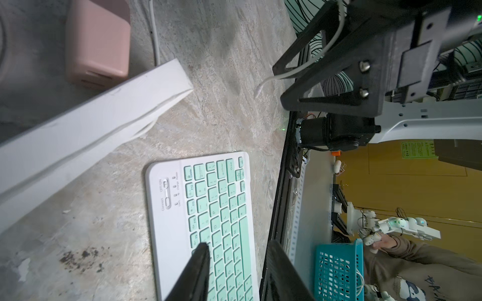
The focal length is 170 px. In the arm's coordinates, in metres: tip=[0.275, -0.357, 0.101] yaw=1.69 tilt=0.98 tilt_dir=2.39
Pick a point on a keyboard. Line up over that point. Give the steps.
Keyboard: at (198, 189)
Where the gripper would land: (163, 218)
Offset right in the picture ≈ 0.038 m
Offset up in the picture ≈ 0.022 m
Picture right, in the arm's axes = (cos(yaw), sin(yaw)) = (cos(1.69), sin(1.69)) = (-0.119, 0.993)
Picture up, in the arm's axes = (-sin(yaw), cos(yaw)) = (-0.993, -0.119)
Move = offset right × picture right + offset up × picture up = 0.038 × (-0.119, 0.993) + 0.022 × (-0.993, -0.119) = (-0.026, 0.035) m
Goal = tip + move = (0.275, -0.357) + (-0.026, 0.035) = (0.249, -0.322) m
Length of the move = √((-0.026)² + 0.035²) = 0.044 m
Already lined up (within 0.02 m)? 0.044 ≥ 0.02, so no
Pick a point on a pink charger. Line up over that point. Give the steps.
Pink charger: at (98, 30)
Where the gripper would land: (163, 218)
Offset right in the picture ≈ -0.060 m
Offset up in the picture ≈ 0.119 m
Picture right, in the arm's axes = (cos(yaw), sin(yaw)) = (cos(1.69), sin(1.69)) = (-0.119, 0.993)
Picture up, in the arm's axes = (-sin(yaw), cos(yaw)) = (-0.993, -0.119)
Move = offset right × picture right + offset up × picture up = -0.060 × (-0.119, 0.993) + 0.119 × (-0.993, -0.119) = (-0.111, -0.074) m
Goal = tip + move = (0.275, -0.357) + (-0.111, -0.074) = (0.164, -0.431) m
Length of the move = √((-0.111)² + (-0.074)²) = 0.133 m
Already lined up (within 0.02 m)? 0.133 ≥ 0.02, so no
